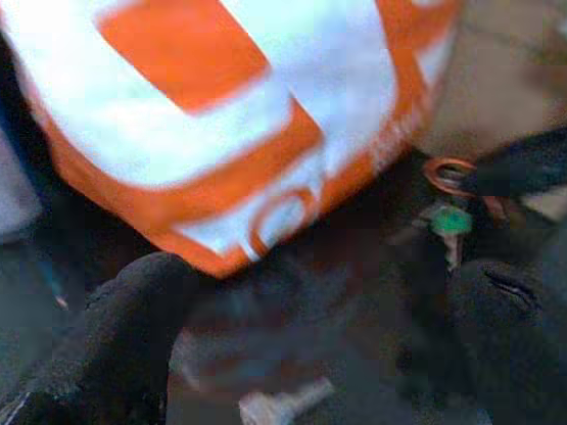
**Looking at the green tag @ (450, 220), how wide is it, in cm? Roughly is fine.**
3 cm

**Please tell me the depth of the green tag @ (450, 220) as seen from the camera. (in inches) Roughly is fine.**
13 in

